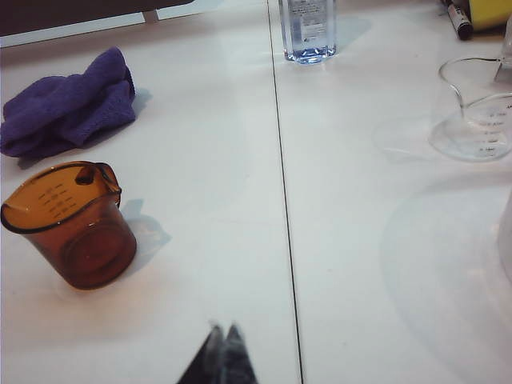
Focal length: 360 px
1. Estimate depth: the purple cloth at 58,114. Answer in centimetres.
33.9
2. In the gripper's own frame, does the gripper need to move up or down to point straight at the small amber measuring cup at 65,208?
down
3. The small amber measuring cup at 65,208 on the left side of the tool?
yes
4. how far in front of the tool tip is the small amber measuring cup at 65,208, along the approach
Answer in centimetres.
13.3
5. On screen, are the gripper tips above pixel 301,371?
yes
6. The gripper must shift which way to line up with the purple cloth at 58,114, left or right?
left
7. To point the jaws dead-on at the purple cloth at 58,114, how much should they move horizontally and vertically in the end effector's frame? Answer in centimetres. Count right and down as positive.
(-18.4, 3.5)
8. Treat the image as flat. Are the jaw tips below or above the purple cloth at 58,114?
below
